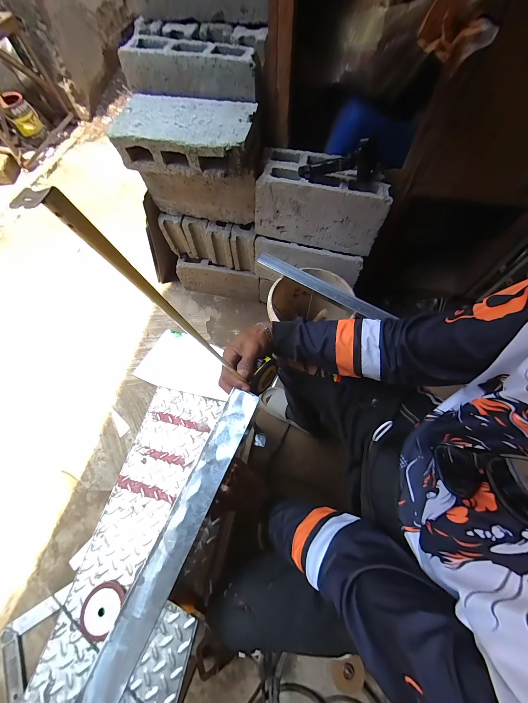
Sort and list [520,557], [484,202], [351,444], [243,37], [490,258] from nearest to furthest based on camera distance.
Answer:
[520,557], [351,444], [243,37], [484,202], [490,258]

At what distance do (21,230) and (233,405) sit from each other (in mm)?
1980

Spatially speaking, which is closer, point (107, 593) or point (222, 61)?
point (107, 593)

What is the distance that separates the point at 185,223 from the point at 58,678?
125.3 centimetres

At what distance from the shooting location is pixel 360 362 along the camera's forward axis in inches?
17.37

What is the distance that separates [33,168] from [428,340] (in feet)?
8.36

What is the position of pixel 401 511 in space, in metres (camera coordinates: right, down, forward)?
(0.191, 0.223, 0.351)

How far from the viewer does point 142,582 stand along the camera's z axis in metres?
0.34

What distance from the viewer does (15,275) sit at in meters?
1.55

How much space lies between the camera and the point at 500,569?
7.25 inches

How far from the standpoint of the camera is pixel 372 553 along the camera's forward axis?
0.31m

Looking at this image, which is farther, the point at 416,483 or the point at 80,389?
the point at 80,389

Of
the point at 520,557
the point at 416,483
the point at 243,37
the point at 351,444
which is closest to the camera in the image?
the point at 520,557

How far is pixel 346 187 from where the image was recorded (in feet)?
2.38

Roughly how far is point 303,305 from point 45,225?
171.1 centimetres

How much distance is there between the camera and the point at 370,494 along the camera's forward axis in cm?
41.2

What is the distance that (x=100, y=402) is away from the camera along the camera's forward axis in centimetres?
108.3

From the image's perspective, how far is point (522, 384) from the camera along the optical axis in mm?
225

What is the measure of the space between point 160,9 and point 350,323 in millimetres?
1043

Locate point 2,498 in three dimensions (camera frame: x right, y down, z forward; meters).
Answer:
(-0.936, 0.527, 0.901)

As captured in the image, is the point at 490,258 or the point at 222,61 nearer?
the point at 222,61

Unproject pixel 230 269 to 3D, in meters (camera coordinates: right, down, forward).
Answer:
(-0.148, -0.364, 1.113)

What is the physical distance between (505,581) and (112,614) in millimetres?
733
